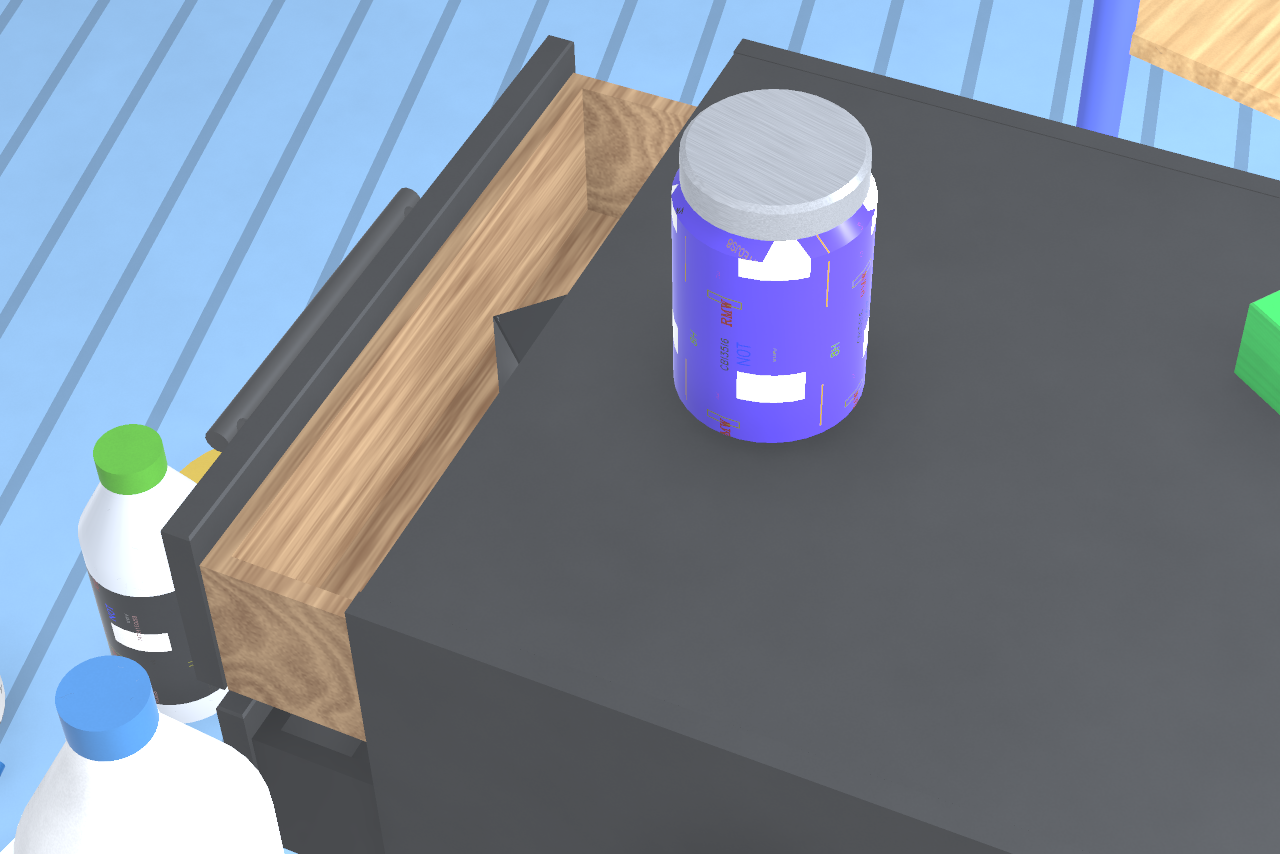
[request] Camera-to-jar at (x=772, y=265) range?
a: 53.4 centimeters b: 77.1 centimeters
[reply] b
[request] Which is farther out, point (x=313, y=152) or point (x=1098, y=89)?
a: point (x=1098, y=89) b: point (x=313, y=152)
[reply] b
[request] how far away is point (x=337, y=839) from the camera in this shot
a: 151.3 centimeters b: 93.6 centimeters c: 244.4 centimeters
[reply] b
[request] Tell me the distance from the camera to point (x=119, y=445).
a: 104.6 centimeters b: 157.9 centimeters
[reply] a
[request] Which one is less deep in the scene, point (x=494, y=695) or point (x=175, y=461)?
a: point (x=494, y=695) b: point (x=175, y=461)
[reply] a
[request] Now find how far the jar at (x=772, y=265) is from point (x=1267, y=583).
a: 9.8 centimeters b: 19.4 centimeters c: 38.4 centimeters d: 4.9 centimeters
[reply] b
